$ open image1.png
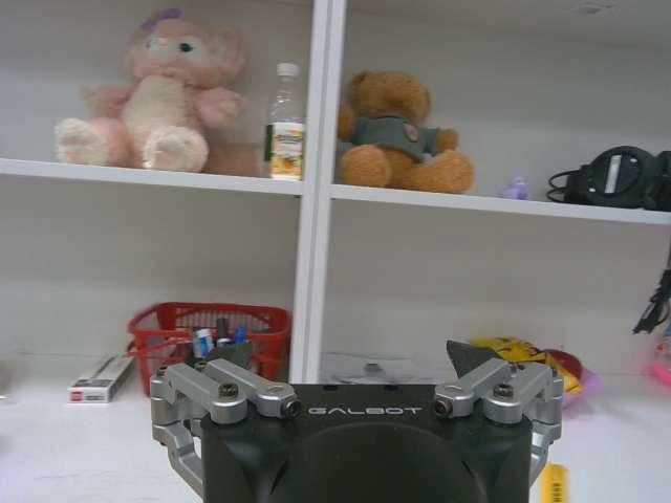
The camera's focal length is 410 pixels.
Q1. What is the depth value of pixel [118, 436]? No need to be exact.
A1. 528 mm

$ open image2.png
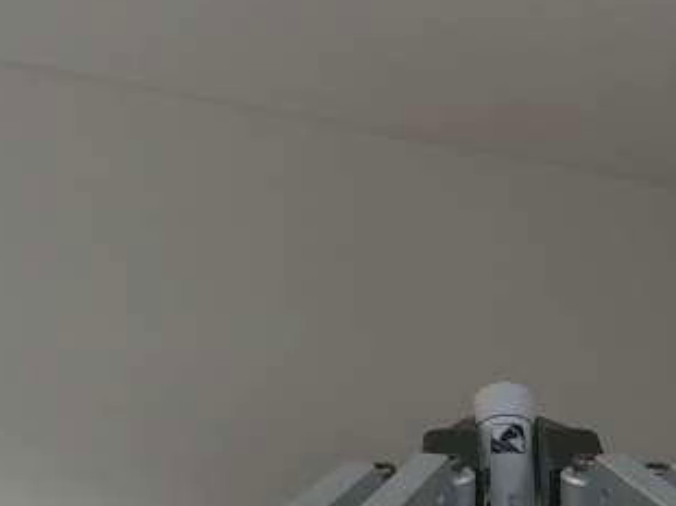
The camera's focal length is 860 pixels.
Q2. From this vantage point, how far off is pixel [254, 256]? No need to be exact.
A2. 377 mm

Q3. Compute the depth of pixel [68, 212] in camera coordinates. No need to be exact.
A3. 387 mm

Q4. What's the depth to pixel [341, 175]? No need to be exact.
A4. 374 mm

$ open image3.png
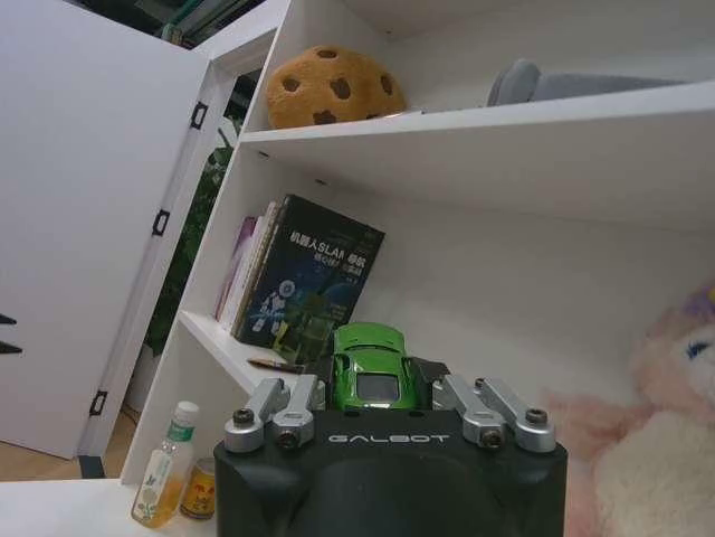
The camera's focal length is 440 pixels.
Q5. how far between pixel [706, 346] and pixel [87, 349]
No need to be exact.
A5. 2358 mm

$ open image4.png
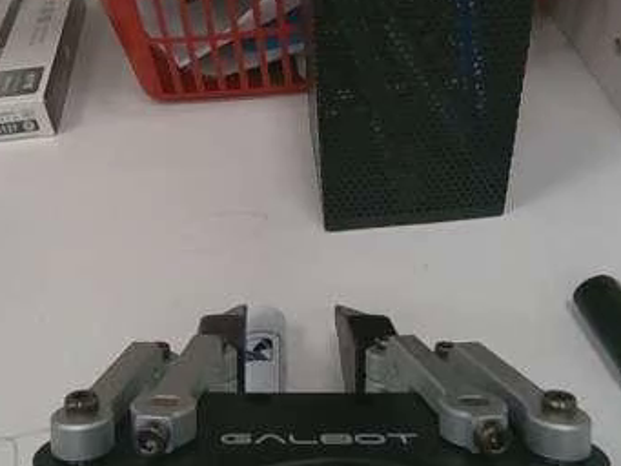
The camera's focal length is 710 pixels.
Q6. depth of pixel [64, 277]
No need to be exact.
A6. 277 mm

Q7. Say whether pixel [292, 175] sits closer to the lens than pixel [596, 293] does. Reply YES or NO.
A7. NO

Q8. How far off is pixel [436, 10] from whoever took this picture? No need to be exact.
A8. 222 mm

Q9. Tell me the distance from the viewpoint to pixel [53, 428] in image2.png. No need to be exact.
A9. 383 mm

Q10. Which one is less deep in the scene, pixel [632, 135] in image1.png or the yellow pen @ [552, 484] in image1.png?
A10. the yellow pen @ [552, 484] in image1.png

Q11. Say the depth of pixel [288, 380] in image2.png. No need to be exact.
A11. 373 mm

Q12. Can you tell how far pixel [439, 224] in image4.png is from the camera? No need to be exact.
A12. 286 mm

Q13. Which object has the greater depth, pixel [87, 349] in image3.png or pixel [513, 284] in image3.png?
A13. pixel [87, 349] in image3.png

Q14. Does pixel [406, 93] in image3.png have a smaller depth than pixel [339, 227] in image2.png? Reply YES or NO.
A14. NO

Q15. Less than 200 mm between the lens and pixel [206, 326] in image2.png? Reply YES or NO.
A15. NO

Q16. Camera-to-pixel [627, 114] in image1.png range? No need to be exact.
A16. 818 mm

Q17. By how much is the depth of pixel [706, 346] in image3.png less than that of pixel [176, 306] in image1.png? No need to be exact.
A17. 434 mm

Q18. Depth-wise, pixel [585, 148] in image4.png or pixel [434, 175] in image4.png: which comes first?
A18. pixel [434, 175] in image4.png

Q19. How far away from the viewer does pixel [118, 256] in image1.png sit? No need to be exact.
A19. 758 mm

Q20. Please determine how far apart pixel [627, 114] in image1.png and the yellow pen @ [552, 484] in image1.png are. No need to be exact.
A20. 729 mm

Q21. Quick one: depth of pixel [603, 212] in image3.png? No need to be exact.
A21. 471 mm

